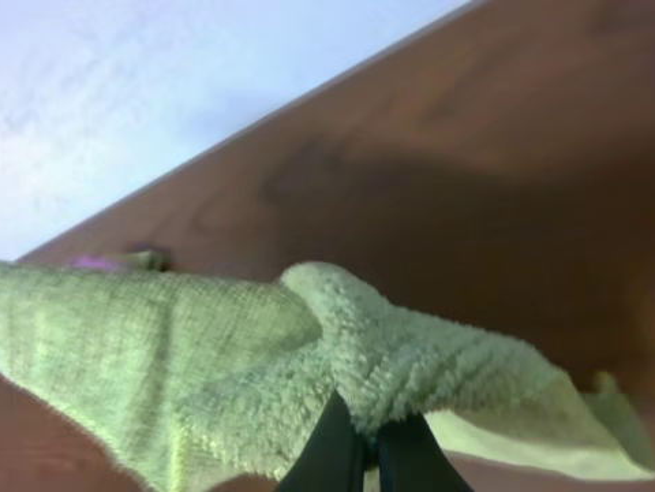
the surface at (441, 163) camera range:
34.2 centimetres
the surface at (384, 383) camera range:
7.9 centimetres
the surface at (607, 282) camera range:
24.1 centimetres
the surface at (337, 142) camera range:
42.6 centimetres
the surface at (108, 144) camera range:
60.6 centimetres
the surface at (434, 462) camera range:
6.0 centimetres
